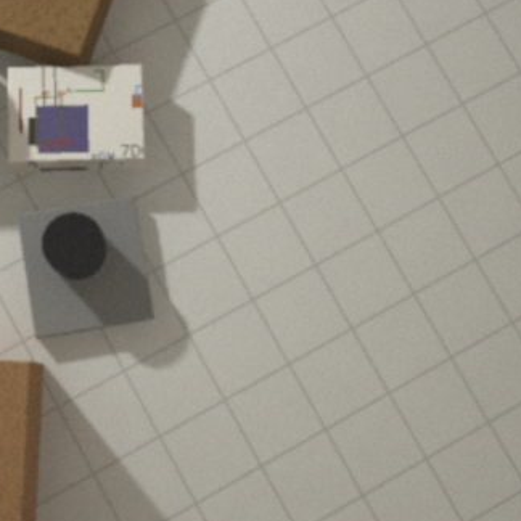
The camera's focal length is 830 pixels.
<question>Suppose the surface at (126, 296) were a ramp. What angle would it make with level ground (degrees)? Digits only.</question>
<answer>0</answer>
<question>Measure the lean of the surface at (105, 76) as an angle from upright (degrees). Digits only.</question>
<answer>90</answer>
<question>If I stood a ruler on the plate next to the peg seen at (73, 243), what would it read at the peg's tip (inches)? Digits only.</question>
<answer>1</answer>
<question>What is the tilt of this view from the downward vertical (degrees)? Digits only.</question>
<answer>12</answer>
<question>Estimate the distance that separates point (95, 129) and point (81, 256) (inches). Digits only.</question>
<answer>3</answer>
